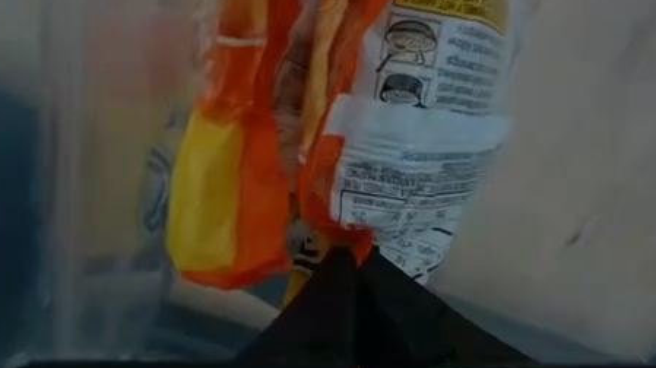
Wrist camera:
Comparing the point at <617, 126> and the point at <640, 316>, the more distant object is the point at <640, 316>.
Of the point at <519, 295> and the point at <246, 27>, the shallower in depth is the point at <246, 27>.
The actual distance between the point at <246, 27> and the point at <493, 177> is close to 0.176 meters.
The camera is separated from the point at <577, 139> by 0.239 meters.
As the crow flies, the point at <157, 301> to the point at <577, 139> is 0.224 meters.
